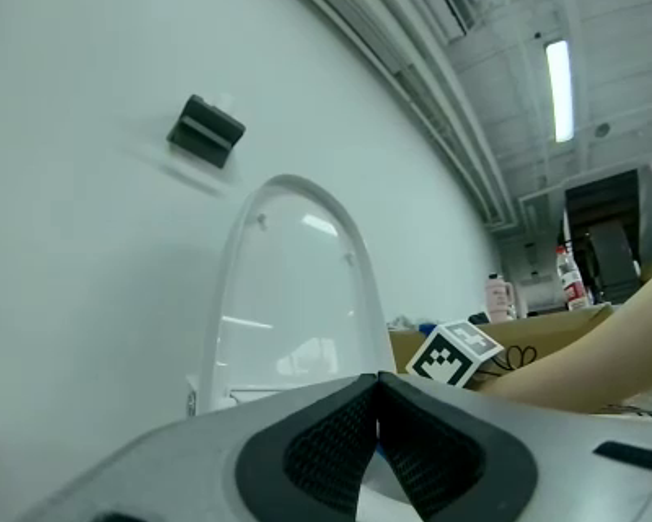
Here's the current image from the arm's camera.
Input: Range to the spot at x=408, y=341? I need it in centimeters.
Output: 81.8
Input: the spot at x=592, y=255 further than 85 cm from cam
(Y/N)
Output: Y.
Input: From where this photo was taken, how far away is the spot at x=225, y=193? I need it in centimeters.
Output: 64.0
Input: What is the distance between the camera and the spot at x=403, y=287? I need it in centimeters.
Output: 116.5
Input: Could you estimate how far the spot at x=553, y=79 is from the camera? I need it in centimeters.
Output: 116.7
